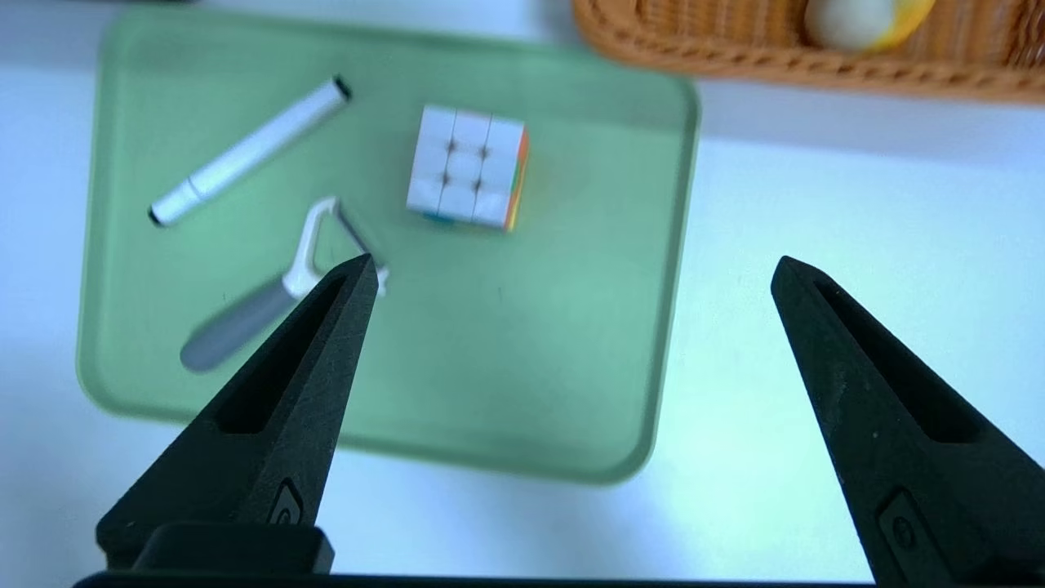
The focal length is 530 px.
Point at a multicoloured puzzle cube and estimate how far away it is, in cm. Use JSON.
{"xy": [473, 144], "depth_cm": 28.5}
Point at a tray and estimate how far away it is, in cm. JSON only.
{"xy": [509, 374], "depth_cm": 34.3}
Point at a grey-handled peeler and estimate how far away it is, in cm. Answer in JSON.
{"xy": [233, 327], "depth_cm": 33.2}
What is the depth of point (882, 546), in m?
0.080
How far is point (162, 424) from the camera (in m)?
0.356
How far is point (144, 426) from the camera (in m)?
0.358
